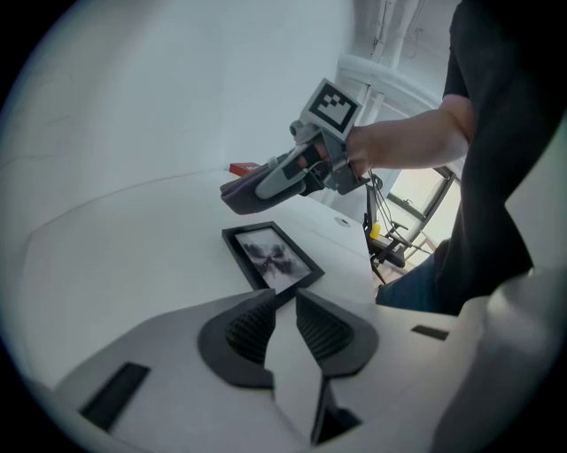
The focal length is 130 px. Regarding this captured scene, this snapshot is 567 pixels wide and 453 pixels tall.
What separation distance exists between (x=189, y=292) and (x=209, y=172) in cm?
45.7

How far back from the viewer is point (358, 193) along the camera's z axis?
1634mm

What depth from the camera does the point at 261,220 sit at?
0.30 m

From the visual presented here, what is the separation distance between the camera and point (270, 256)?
0.21m

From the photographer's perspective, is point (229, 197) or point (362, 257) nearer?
point (229, 197)

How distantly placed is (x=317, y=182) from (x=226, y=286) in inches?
8.49

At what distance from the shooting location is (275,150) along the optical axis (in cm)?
78.5

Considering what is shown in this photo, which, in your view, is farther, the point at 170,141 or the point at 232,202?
the point at 170,141

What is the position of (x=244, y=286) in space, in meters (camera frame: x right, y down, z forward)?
(-0.054, 0.081, 0.164)

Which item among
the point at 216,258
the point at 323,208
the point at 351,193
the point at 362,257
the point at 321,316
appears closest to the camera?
the point at 321,316

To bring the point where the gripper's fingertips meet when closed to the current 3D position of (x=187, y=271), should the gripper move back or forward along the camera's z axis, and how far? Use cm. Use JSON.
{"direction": "forward", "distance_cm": 4.0}

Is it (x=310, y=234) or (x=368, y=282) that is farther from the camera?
(x=310, y=234)

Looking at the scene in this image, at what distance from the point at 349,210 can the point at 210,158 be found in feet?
5.84

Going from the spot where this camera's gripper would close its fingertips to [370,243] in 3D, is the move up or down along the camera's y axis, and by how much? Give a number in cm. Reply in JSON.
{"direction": "down", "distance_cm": 13.9}

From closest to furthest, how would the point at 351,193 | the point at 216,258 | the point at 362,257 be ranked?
1. the point at 216,258
2. the point at 362,257
3. the point at 351,193

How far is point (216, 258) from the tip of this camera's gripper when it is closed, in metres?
0.13

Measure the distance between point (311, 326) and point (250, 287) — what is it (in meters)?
0.10

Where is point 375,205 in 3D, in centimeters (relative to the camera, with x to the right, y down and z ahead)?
(100.3, -21.6, 130.2)

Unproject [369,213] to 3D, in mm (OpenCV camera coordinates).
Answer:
(838, -113, 1176)

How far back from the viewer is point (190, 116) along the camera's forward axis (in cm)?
26.9

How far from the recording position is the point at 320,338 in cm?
7.5

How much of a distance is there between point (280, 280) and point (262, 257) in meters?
0.04

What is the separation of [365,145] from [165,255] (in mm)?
328

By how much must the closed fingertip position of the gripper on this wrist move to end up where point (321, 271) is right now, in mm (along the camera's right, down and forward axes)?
(55, 25, 107)

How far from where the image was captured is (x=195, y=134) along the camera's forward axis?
318 millimetres

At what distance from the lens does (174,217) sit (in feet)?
0.70

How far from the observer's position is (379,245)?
118.6 centimetres
